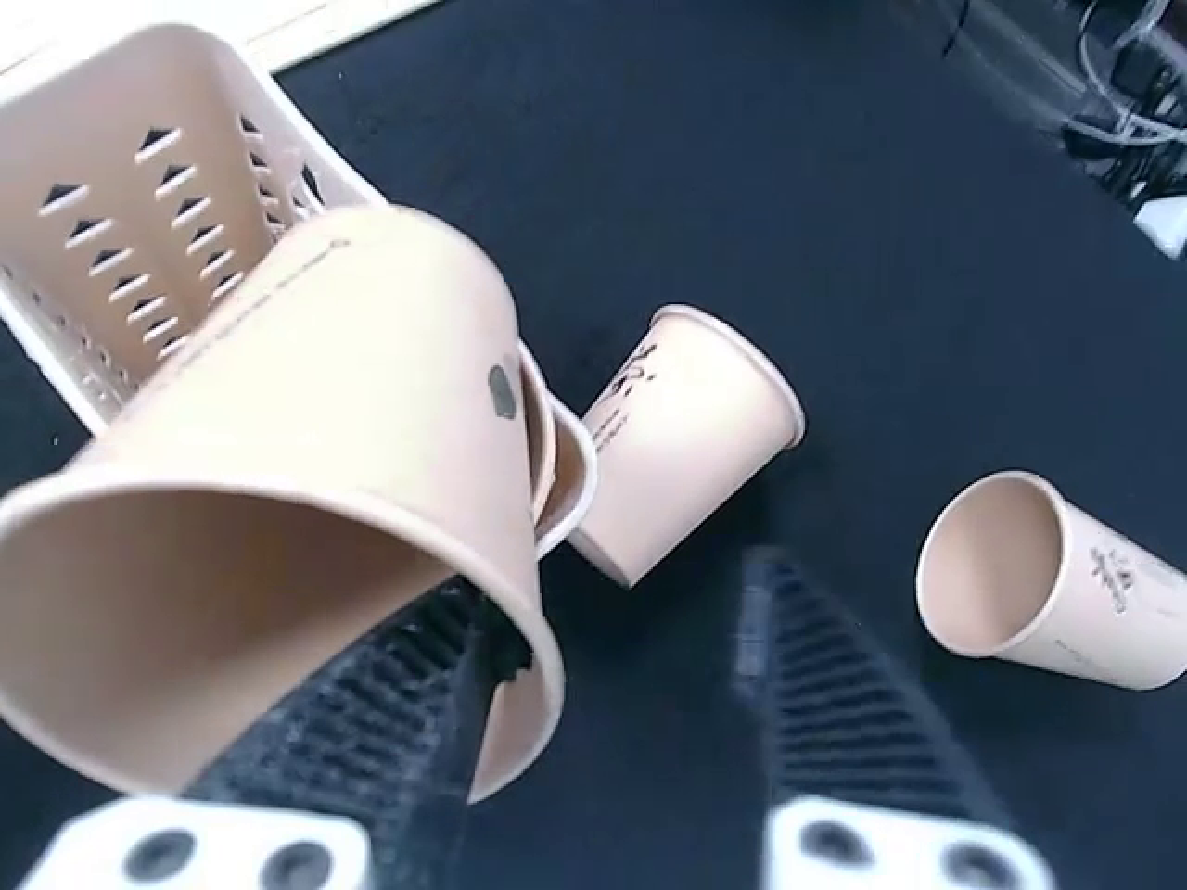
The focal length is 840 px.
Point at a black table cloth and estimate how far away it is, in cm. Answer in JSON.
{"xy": [772, 165], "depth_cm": 39.3}
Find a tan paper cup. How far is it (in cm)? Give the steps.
Location: (1024, 583)
Endpoints: (1042, 667), (1074, 507)
Size in pixels = sqrt((1074 - 1042)**2 + (667 - 507)**2) = 163 px
Real size ~ 6.3 cm
Distance from the camera = focal length * real size / size in pixels = 840 * 6.3 / 163 = 32.5 cm
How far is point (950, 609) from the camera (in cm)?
34.0
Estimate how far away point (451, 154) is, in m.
0.368
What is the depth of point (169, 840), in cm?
7.5
